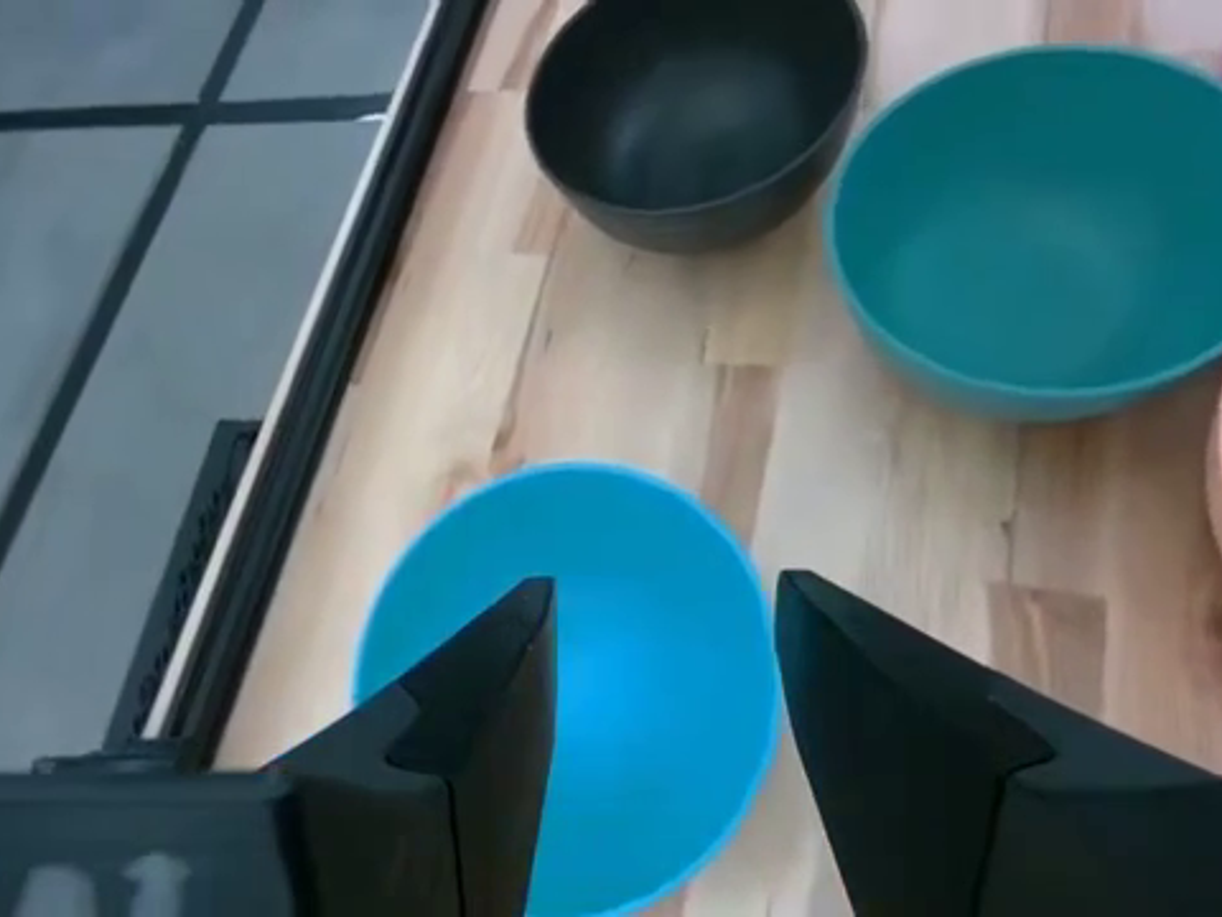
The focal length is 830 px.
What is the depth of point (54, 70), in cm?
233.6
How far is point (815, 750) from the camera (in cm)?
9.1
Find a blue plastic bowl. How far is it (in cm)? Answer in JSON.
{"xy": [665, 663], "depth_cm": 32.5}
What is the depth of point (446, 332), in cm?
43.8
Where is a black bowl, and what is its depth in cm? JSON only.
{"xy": [693, 92], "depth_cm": 41.4}
